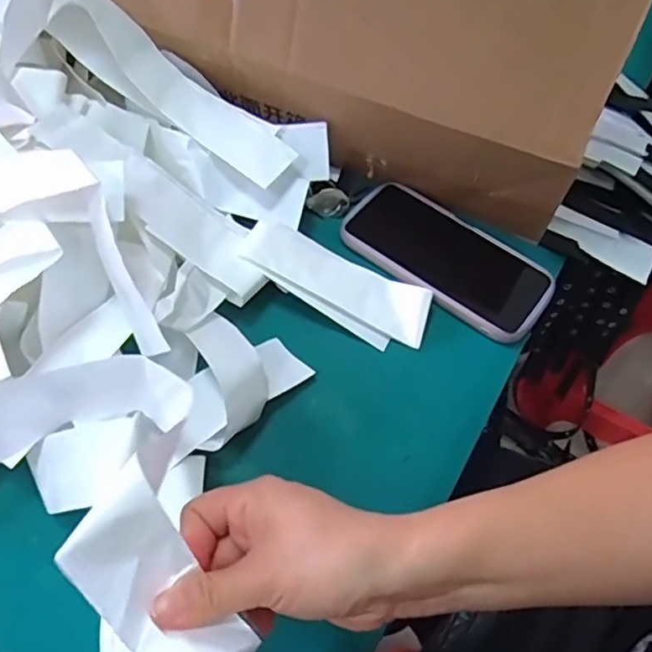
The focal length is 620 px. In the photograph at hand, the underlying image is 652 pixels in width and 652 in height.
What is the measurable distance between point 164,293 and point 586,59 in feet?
1.012

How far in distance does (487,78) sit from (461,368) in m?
0.204

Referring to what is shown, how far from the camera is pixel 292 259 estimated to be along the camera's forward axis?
0.470m

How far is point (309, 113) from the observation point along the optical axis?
0.514 meters

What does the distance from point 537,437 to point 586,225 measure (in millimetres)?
766

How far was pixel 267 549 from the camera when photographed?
27.7 cm

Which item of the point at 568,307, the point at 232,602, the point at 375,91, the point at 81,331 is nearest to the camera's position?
the point at 232,602

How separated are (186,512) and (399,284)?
0.823ft

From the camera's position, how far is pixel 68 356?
0.393m

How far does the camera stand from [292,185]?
51.0 centimetres

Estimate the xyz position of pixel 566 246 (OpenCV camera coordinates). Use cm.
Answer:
(20.9, -6.9, 53.9)

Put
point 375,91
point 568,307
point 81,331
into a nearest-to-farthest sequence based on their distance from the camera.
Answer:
point 81,331
point 375,91
point 568,307

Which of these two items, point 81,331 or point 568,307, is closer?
point 81,331

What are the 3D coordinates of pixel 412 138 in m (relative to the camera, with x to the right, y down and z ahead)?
(0.068, -0.146, 0.488)

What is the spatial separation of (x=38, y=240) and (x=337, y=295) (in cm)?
20.3

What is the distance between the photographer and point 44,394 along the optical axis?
360 millimetres

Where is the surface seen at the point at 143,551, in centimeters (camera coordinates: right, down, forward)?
(-7.9, 9.7, 26.6)

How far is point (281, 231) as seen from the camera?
49.4 cm

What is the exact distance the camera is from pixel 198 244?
45.0cm

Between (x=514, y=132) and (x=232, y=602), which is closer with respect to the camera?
(x=232, y=602)

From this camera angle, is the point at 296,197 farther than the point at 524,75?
Yes

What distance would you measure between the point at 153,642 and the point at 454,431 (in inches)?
9.65

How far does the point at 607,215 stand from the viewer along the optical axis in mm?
559
